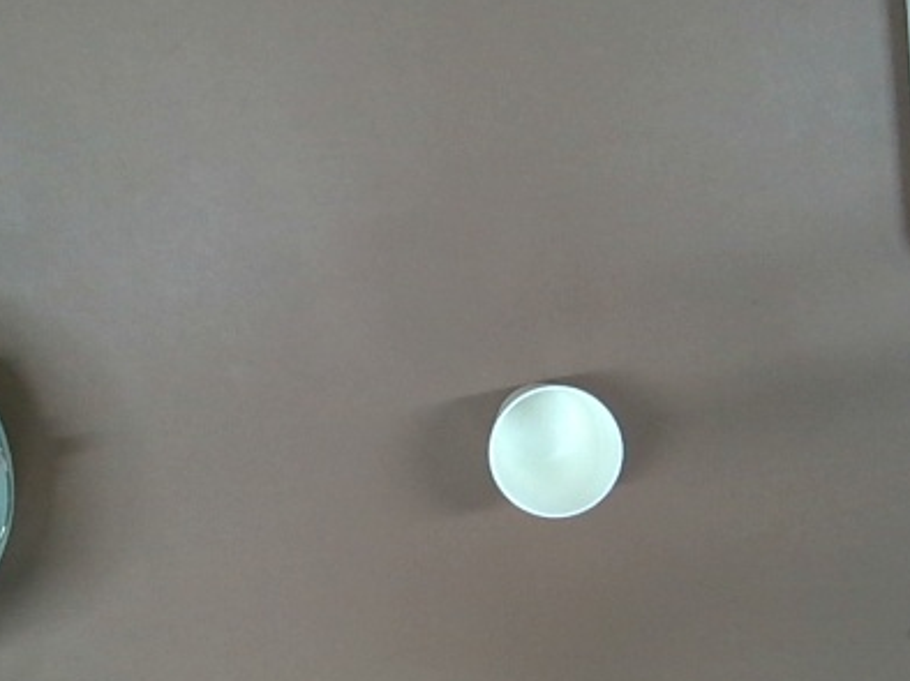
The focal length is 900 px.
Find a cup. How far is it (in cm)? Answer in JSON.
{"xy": [553, 442], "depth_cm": 59.2}
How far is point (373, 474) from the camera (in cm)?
60.2
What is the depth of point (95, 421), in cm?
59.6
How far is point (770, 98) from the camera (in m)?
0.558
